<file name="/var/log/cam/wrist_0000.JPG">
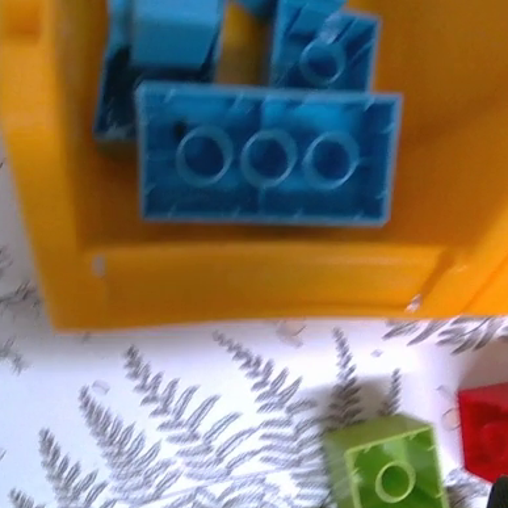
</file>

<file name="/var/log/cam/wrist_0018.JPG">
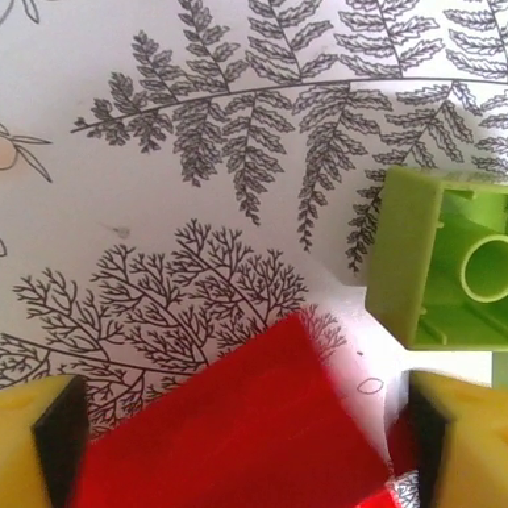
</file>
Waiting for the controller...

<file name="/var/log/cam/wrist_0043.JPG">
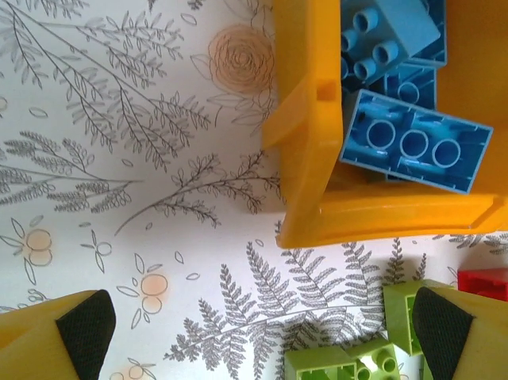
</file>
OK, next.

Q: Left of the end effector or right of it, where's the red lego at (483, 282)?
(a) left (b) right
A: (b) right
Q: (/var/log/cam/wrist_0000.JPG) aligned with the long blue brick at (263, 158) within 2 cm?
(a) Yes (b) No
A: (b) No
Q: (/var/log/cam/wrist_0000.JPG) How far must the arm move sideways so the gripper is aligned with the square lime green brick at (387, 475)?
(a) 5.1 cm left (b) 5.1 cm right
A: (b) 5.1 cm right
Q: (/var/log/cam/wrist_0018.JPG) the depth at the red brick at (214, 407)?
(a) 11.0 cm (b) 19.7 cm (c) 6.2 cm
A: (a) 11.0 cm
